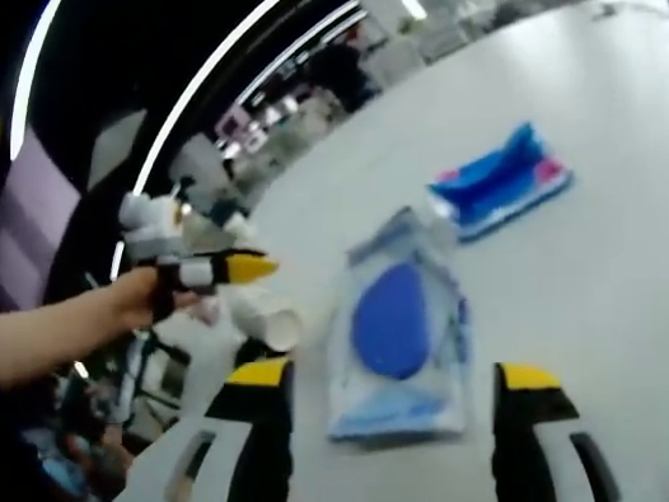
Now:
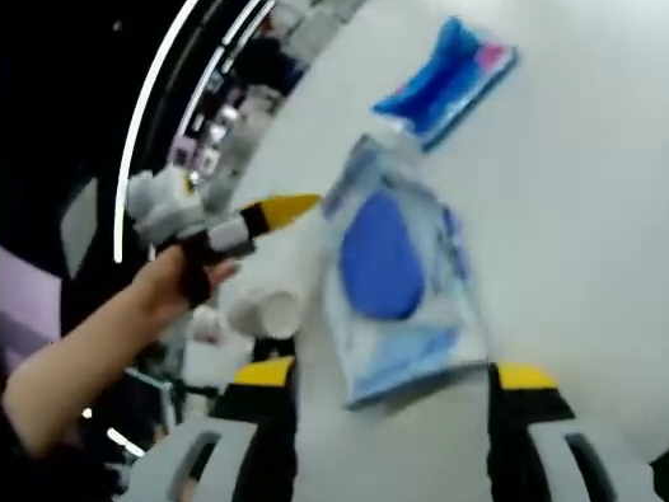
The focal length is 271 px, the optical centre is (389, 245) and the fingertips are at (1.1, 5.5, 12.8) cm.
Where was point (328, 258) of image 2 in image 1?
[343, 303]
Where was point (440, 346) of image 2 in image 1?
[427, 412]
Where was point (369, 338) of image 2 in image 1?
[364, 385]
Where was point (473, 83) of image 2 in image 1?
[523, 196]
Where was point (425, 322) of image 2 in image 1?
[419, 388]
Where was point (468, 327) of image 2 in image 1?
[456, 402]
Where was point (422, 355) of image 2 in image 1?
[410, 414]
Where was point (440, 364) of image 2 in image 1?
[425, 426]
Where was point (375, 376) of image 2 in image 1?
[362, 419]
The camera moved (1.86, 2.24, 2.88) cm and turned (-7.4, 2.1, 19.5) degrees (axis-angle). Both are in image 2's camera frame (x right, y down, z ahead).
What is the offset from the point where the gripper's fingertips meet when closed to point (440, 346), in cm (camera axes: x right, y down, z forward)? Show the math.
Match in image 1: (427, 412)
Lens distortion: too large to triangulate
Estimated depth ≈ 14.2 cm
Right of the camera ≈ 2.9 cm
Down from the camera ≈ 5.7 cm
From the fingertips = (right, down, depth) - fingertips = (2.9, 5.7, 14.2) - (1.1, 5.5, 12.8) = (1.8, 0.2, 1.4) cm
Would closing now pinch that exact spot? maybe
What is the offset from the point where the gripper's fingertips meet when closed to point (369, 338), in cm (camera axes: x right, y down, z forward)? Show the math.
Match in image 1: (364, 385)
Lens distortion: too large to triangulate
Estimated depth ≈ 18.5 cm
Right of the camera ≈ -1.4 cm
Down from the camera ≈ 6.7 cm
From the fingertips = (right, down, depth) - fingertips = (-1.4, 6.7, 18.5) - (1.1, 5.5, 12.8) = (-2.5, 1.2, 5.7) cm
Would closing now pinch that exact spot? no
